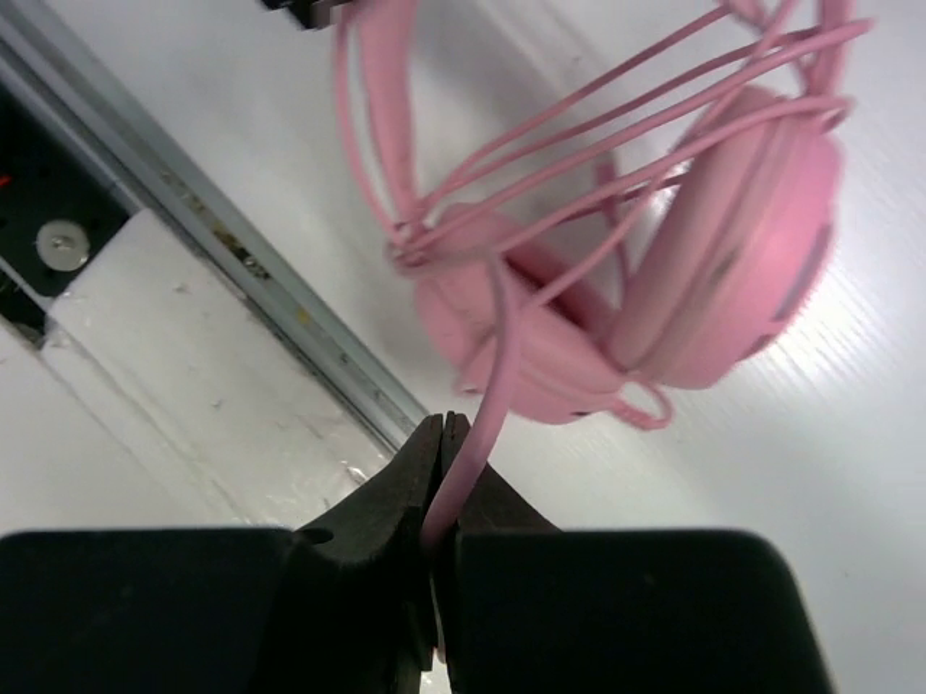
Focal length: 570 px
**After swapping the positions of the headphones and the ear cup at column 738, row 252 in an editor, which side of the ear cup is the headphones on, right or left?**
right

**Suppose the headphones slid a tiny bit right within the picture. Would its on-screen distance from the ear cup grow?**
no

